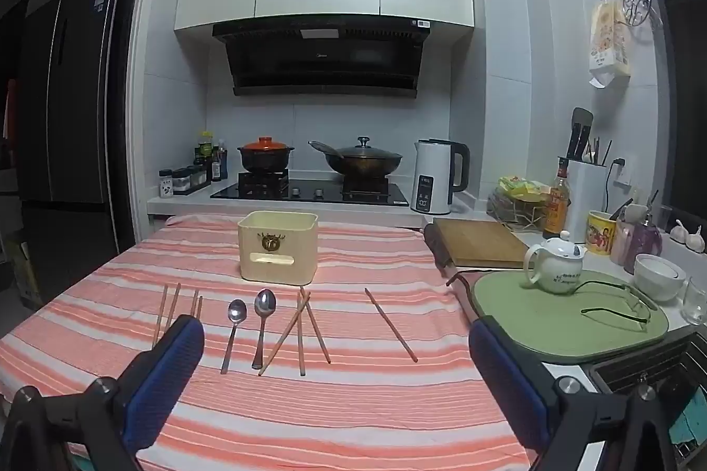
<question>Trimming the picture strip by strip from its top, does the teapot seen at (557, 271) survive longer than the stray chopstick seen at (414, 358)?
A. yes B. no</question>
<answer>B.</answer>
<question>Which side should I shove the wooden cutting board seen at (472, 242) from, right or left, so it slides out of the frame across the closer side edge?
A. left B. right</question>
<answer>A.</answer>
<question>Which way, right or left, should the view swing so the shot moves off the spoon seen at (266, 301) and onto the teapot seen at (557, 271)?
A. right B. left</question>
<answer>A.</answer>
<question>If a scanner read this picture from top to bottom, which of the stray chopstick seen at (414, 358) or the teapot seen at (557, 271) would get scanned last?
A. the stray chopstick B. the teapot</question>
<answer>A.</answer>
